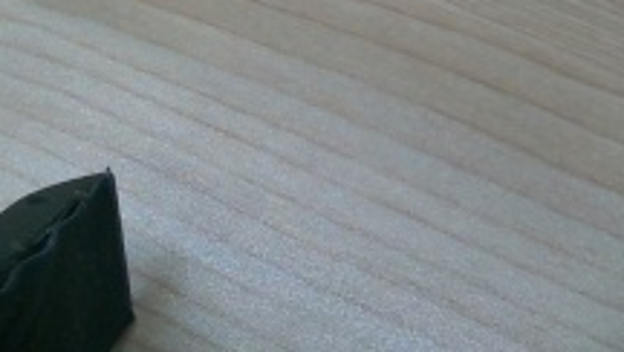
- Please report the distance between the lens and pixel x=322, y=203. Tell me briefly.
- Roughly 104 millimeters from the viewpoint.
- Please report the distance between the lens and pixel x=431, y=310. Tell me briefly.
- Roughly 95 millimeters from the viewpoint.
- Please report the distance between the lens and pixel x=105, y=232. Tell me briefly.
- Roughly 82 millimeters from the viewpoint.
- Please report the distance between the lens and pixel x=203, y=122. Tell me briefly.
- Roughly 113 millimeters from the viewpoint.
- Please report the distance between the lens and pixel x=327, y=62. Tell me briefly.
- Roughly 116 millimeters from the viewpoint.
